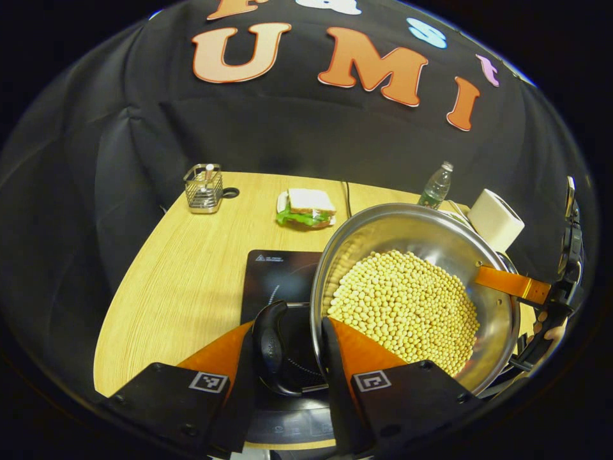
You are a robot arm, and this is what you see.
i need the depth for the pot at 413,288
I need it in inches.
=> 9.2 in
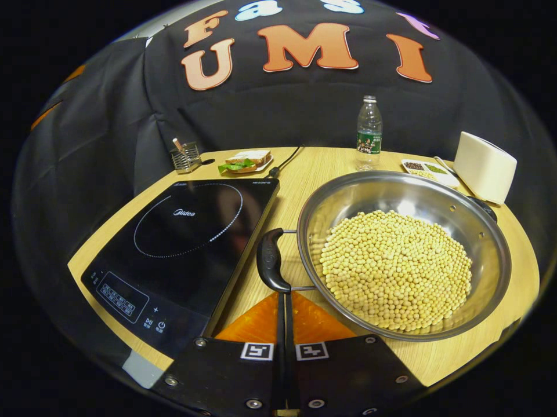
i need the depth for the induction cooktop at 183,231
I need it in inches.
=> 9.1 in
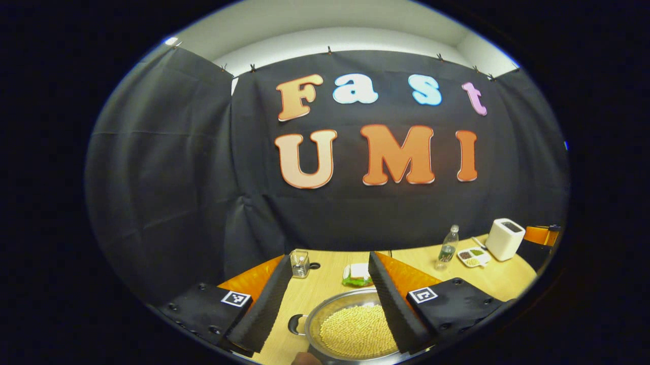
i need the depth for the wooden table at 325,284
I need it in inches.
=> 16.7 in
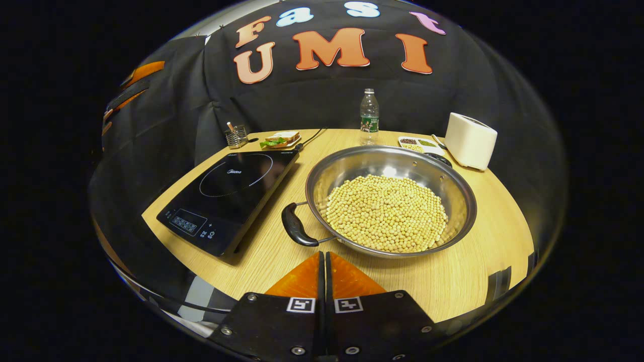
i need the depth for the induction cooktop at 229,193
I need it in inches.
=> 10.8 in
